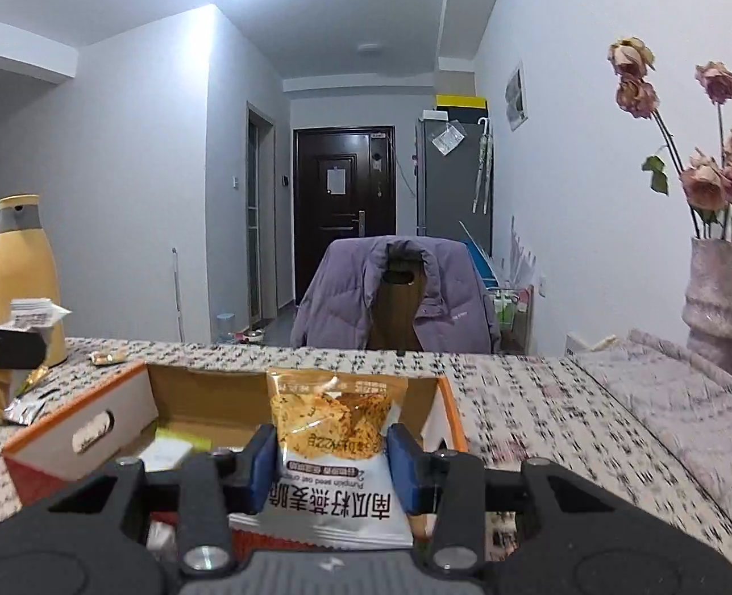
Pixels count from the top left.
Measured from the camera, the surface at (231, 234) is 3.17 m away.
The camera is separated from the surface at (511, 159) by 2.37 m.
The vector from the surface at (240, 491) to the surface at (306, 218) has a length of 4.86 m.
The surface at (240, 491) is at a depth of 0.08 m.
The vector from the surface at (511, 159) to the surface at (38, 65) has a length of 3.49 m.
